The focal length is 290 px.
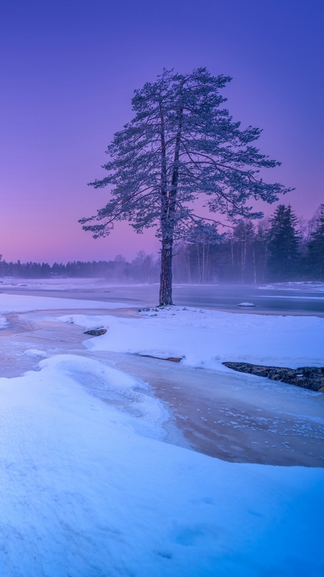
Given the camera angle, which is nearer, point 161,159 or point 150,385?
point 150,385

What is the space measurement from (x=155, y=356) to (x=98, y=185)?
33.7ft

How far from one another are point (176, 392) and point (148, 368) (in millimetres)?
1406

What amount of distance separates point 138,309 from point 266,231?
54.5m

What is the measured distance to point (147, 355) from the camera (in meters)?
7.09

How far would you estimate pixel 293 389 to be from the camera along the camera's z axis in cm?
518

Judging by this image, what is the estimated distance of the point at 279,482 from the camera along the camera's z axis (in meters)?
2.17

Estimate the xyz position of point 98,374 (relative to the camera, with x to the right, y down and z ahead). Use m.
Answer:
(-1.14, 1.53, 5.11)

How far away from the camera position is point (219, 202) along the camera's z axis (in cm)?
1339

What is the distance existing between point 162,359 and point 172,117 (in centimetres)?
1110

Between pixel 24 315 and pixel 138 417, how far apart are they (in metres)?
12.4

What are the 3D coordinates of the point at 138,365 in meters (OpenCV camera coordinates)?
(-0.51, 1.67, 6.24)

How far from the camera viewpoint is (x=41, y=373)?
15.5 ft

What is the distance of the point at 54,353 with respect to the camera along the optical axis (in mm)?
6766

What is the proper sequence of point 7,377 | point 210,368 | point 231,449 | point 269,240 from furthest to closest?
point 269,240 → point 210,368 → point 7,377 → point 231,449

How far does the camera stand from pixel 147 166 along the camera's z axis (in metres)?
13.5

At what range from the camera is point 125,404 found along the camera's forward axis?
3953 mm

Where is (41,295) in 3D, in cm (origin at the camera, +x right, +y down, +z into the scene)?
(-1209, 69, 2869)

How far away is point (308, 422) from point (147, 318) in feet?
26.7

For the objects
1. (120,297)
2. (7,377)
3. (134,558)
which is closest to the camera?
(134,558)

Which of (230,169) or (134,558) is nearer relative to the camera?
(134,558)

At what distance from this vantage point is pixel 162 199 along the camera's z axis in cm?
1325

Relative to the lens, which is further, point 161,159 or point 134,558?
point 161,159
